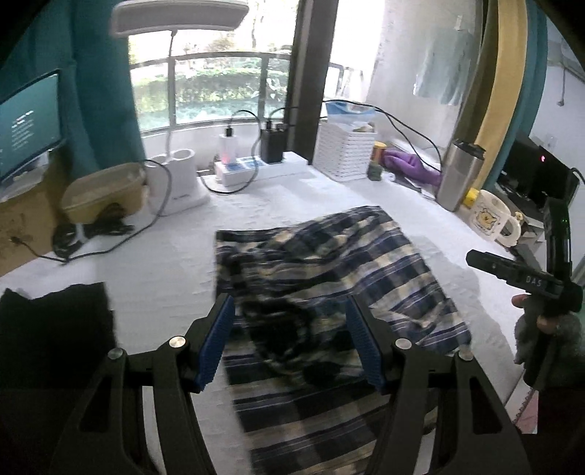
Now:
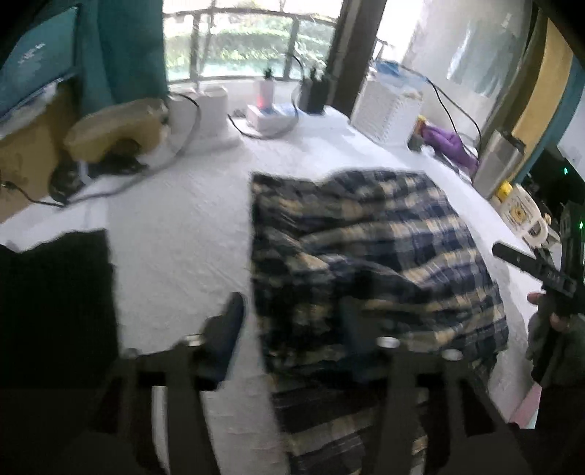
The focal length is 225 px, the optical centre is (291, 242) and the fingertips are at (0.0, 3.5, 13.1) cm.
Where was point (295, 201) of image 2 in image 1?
[254, 252]
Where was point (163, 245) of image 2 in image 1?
[150, 295]
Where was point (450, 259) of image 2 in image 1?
[403, 291]
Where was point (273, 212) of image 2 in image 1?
[234, 264]
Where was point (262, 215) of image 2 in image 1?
[226, 267]
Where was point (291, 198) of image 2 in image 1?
[250, 250]
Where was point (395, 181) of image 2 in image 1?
[349, 227]
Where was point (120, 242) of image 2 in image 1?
[115, 292]
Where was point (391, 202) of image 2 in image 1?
[345, 250]
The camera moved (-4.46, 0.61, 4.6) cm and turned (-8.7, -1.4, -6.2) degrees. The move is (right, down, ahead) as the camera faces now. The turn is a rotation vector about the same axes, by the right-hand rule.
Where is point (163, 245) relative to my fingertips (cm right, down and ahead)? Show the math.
Match in image 1: (150, 295)
Lens distortion: too large to triangulate
Depth by eye ≈ 17.6 cm
Right of the camera ≈ -11.3 cm
Down from the camera ≈ 0.3 cm
From the fingertips = (right, down, depth) − fingertips = (-11.3, 0.3, 17.6) − (0.0, 3.5, 13.1) = (-11.3, -3.2, 4.5) cm
If I closed now, would that point be between the fingertips? no
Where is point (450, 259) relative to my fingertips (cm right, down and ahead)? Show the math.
Match in image 1: (403, 291)
Lens distortion: too large to triangulate
Depth by eye ≈ 17.2 cm
Right of the camera ≈ 15.0 cm
Down from the camera ≈ 1.7 cm
From the fingertips = (right, down, depth) − fingertips = (15.0, 1.7, 17.2) − (0.0, 3.5, 13.1) = (15.0, -1.8, 4.1) cm
If I closed now, would that point be between the fingertips? no
